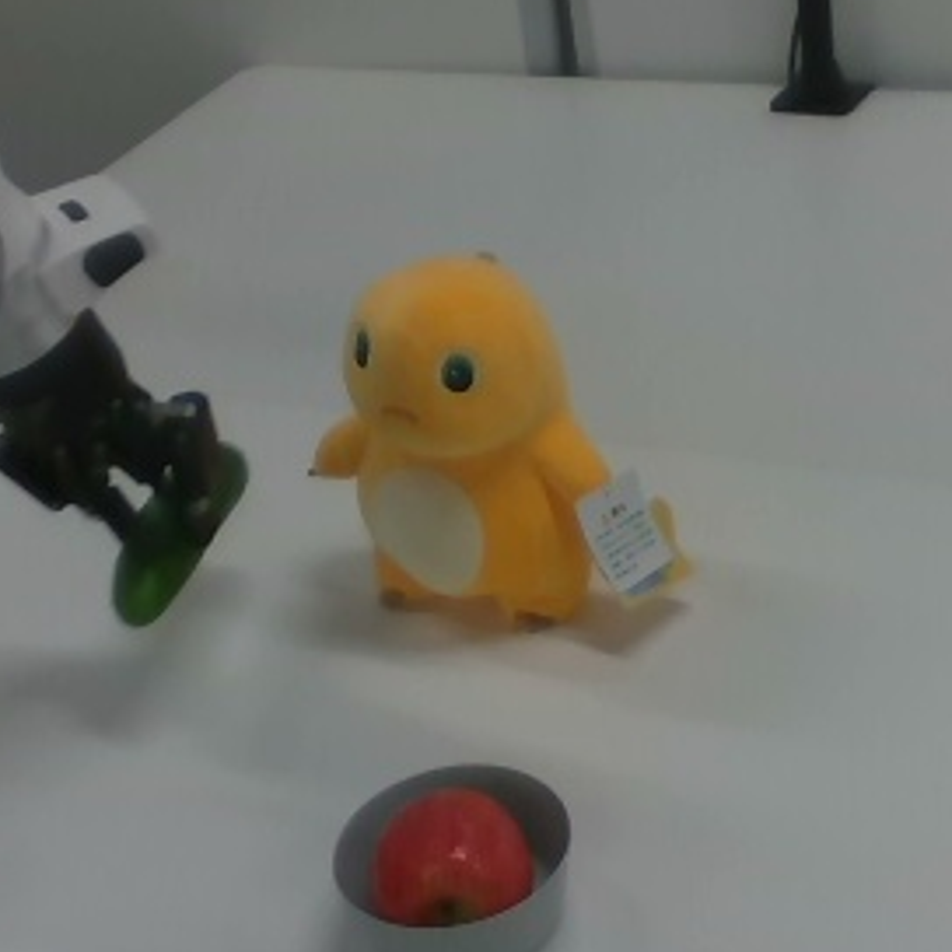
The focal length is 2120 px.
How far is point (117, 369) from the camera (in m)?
1.12
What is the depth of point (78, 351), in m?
1.09
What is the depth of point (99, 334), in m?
1.11
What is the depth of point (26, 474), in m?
1.19
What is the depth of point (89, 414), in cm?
111.2
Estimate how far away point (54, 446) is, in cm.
114.9
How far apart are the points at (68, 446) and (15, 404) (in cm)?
6.1
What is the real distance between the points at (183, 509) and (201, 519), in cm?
1.6
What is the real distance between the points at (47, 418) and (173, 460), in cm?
9.9
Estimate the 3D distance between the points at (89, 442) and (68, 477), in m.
0.03
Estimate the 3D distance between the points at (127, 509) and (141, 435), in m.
0.10
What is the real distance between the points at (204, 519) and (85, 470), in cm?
7.1
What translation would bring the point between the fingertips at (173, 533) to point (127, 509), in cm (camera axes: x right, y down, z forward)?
-2.6, -1.4, 0.0
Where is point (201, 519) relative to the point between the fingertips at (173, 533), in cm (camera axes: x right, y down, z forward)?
2.0, -0.8, -2.8
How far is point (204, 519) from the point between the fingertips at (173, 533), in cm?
3.7
